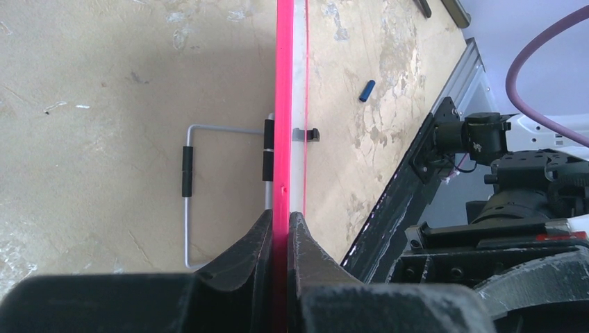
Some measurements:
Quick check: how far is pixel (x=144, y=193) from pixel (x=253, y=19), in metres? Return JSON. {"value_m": 0.237}
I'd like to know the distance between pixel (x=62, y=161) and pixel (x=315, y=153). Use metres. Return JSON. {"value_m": 0.284}
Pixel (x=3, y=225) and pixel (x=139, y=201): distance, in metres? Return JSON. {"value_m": 0.096}
